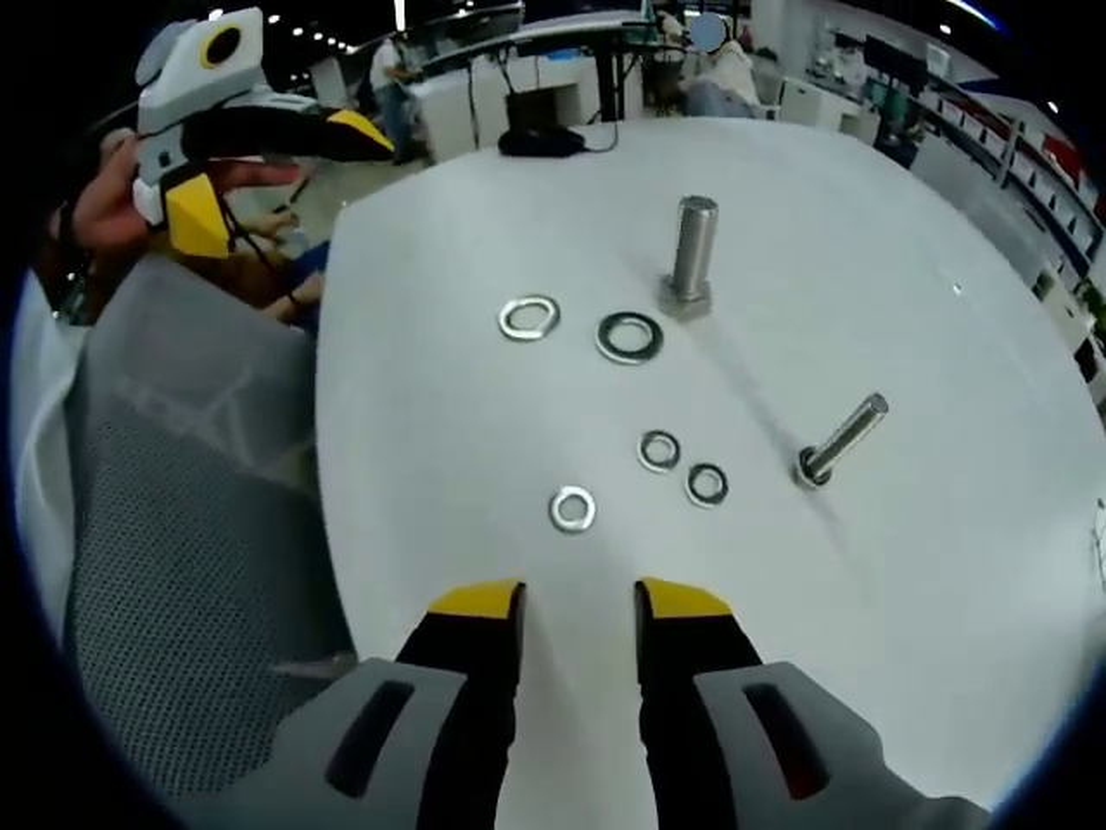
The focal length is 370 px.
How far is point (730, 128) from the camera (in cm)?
40.2
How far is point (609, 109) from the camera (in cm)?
57.6
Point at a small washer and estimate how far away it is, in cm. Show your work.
Pixel: (628, 319)
Edge pixels: (597, 338), (662, 338)
Size in pixels = 662 - 597 = 65 px
Physical size ≈ 3.5 cm
Depth = focal length · physical size / size in pixels = 370 · 3.5 / 65 = 19.9 cm
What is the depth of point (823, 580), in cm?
11.7
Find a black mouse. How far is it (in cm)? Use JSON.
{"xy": [550, 142], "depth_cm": 32.8}
